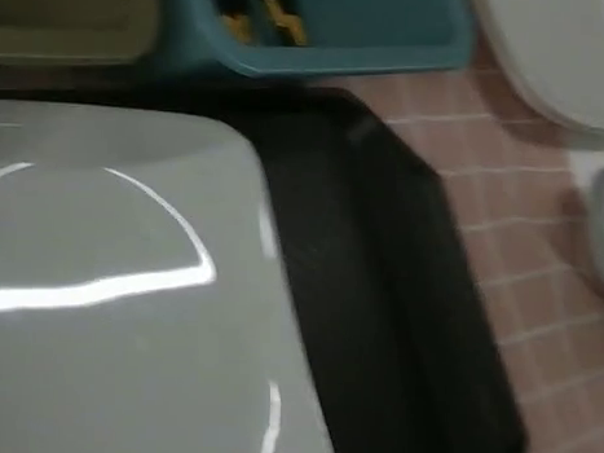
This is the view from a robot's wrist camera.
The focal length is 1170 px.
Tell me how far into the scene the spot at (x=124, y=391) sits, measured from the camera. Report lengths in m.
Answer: 0.527 m, roughly.
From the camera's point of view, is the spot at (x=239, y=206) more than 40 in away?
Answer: No
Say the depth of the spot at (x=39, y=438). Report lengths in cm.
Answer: 48.4 cm.
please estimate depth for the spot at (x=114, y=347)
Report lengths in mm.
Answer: I'd estimate 530 mm.
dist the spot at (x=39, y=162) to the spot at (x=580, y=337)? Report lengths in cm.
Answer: It's about 45.0 cm.
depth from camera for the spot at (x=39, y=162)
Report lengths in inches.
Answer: Roughly 21.0 in from the viewpoint.
